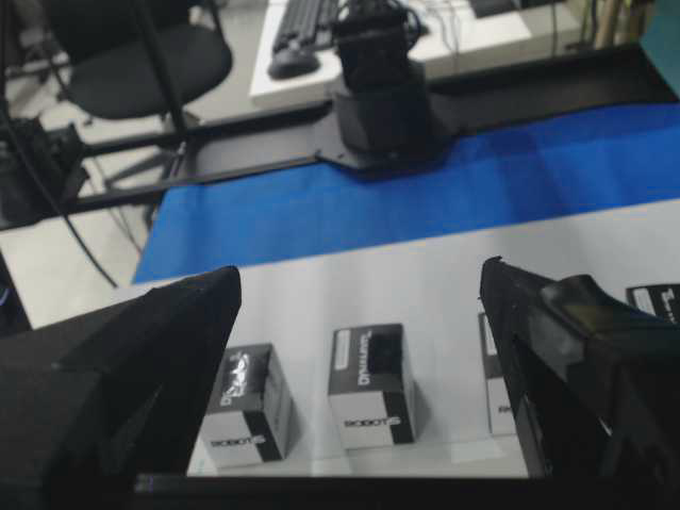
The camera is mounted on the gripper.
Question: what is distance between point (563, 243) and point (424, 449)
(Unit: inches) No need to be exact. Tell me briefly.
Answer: The distance of point (563, 243) from point (424, 449) is about 9 in.

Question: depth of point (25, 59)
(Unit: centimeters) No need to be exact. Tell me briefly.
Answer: Looking through the camera, point (25, 59) is about 354 cm away.

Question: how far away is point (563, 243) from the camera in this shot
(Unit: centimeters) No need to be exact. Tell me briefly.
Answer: Point (563, 243) lies at roughly 57 cm from the camera.

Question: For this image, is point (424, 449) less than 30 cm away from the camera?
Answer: No

